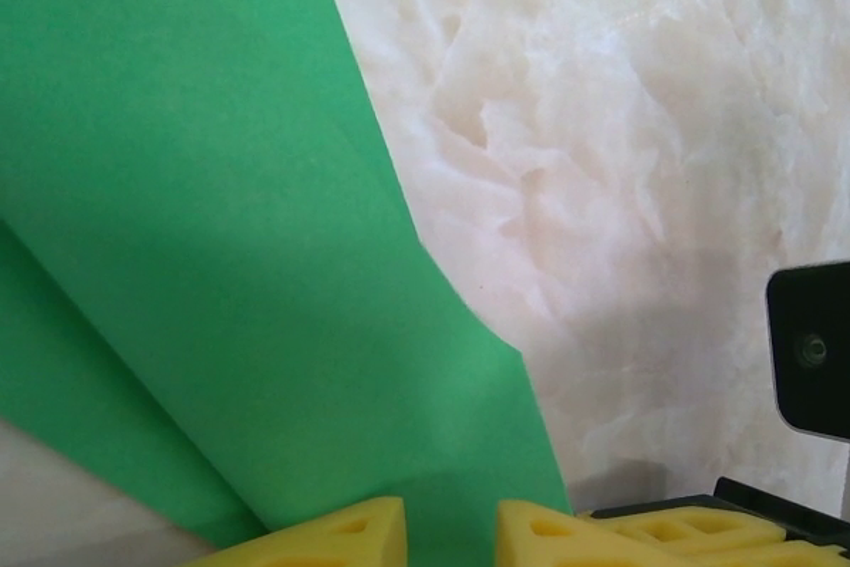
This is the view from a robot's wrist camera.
Q1. I need to point straight at the thin bright green paper sheet near (206, 202). How much left/right, how much up/down (meters)? Number only. Count left and up as positive.
A1. (0.032, 0.054)

